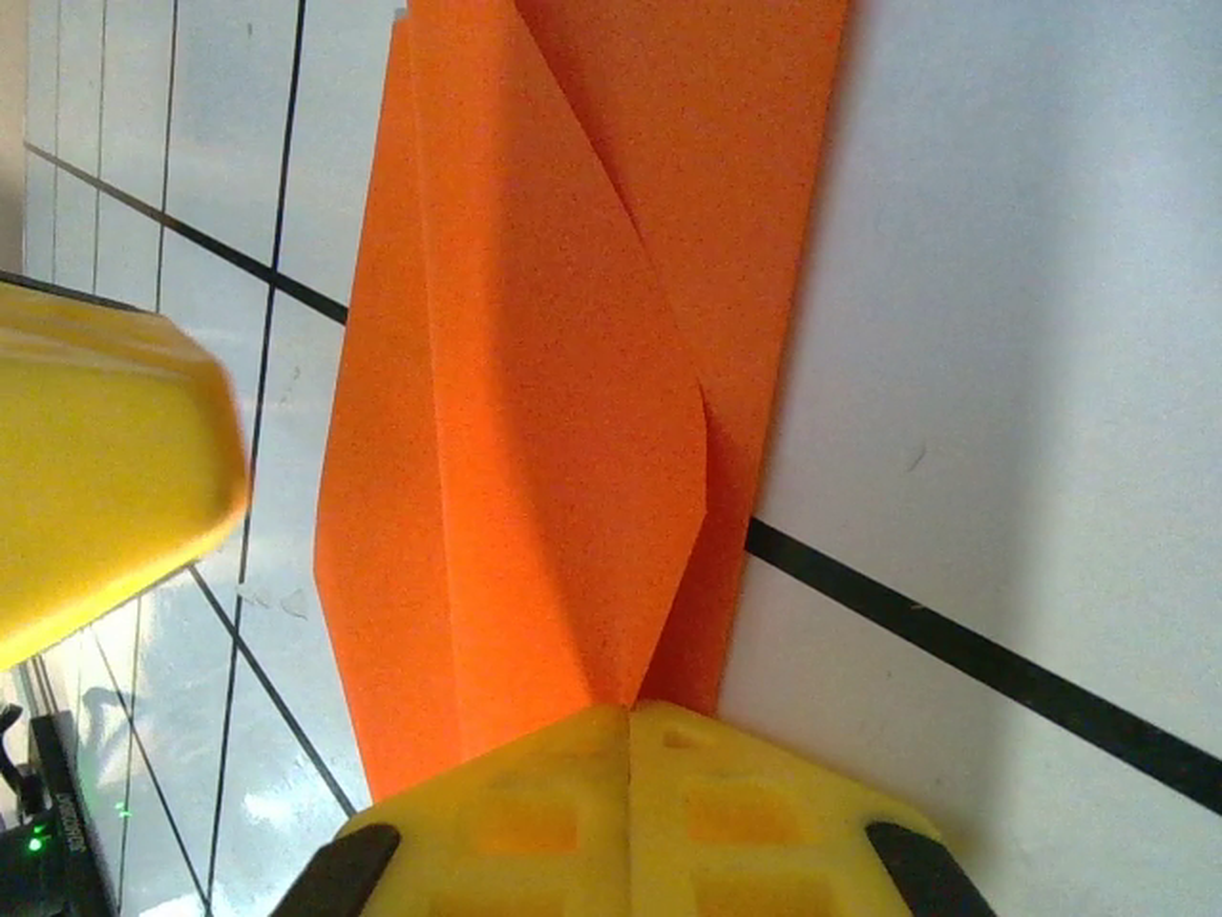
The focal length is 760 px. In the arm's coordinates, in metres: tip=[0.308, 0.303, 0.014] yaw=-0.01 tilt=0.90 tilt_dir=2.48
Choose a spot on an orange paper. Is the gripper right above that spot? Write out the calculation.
Orange paper: at (592, 186)
Where the gripper would land: (656, 734)
Gap right in the image ≈ -0.001 m
Gap up in the image ≈ 0.069 m
Image right, in the arm's axes = (cos(yaw), sin(yaw)) = (cos(-0.01), sin(-0.01)) = (1.000, -0.010)
Image up, in the arm's axes = (-sin(yaw), cos(yaw)) = (0.010, 1.000)
Move = gap right × image right + gap up × image up = -0.001 × (1.000, -0.010) + 0.069 × (0.010, 1.000) = (0.000, 0.069) m
Target = tip + move = (0.308, 0.303) + (0.000, 0.069) = (0.308, 0.372) m
Distance to move = √(0.000² + 0.069²) = 0.069 m
Lined up (within 0.02 m)? 0.069 ≥ 0.02, so no
